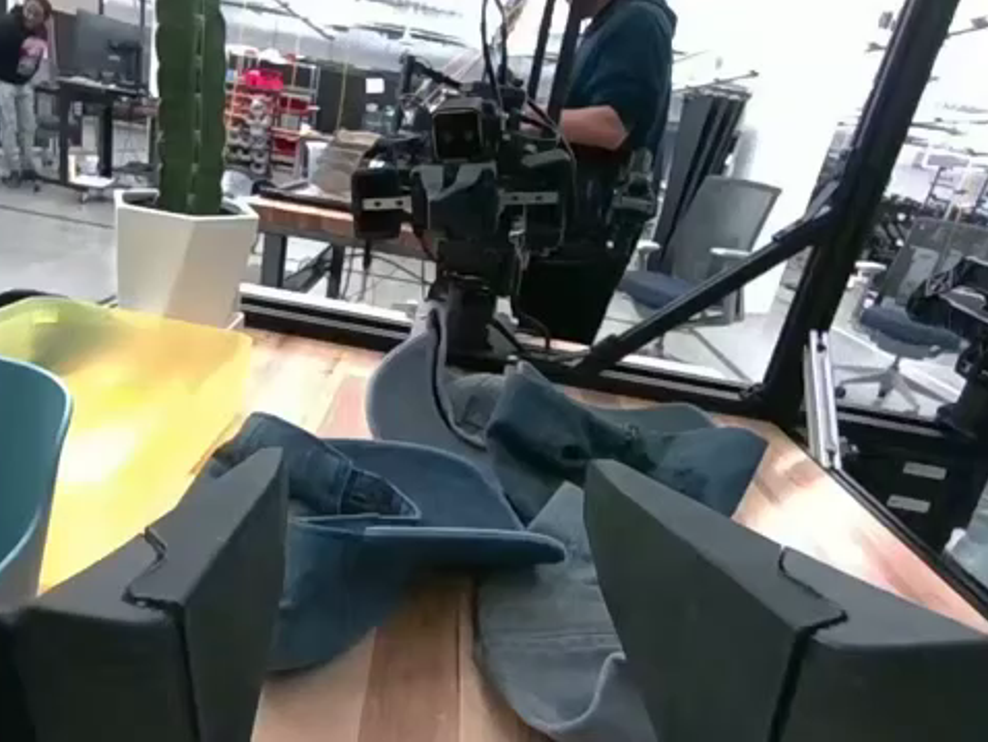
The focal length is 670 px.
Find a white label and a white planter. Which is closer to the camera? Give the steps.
White label: pixel (929, 472), depth ~ 77.9 cm
White planter: pixel (180, 253), depth ~ 63.0 cm
Comparison: 63.0 < 77.9
Closer: white planter
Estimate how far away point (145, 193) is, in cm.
67.6
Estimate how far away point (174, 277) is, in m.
0.64
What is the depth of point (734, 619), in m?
0.07
